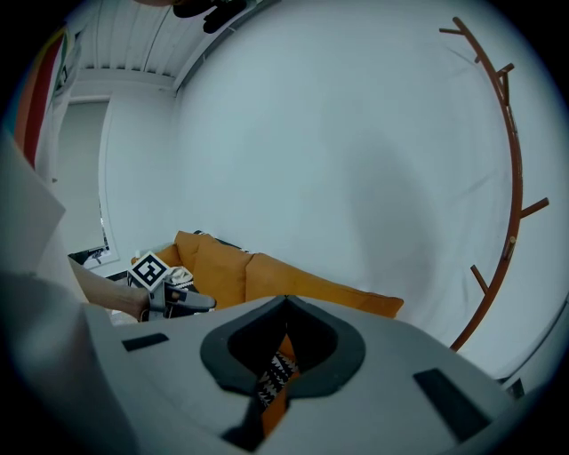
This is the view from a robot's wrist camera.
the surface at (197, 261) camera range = 73 cm
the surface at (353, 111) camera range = 37 cm
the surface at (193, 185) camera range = 109 cm
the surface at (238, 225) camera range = 81 cm
